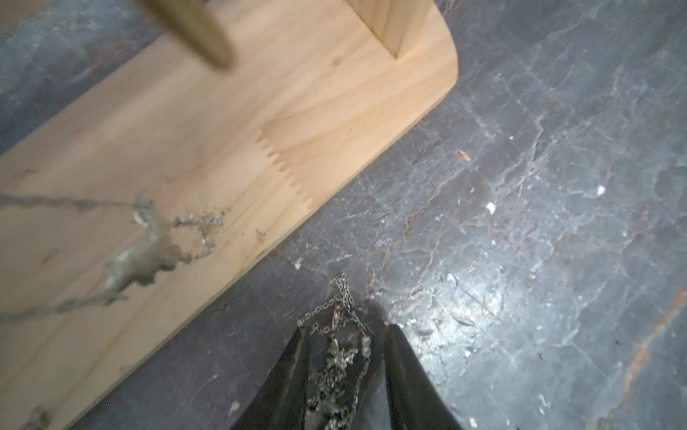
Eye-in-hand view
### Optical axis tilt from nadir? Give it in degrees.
Approximately 4 deg

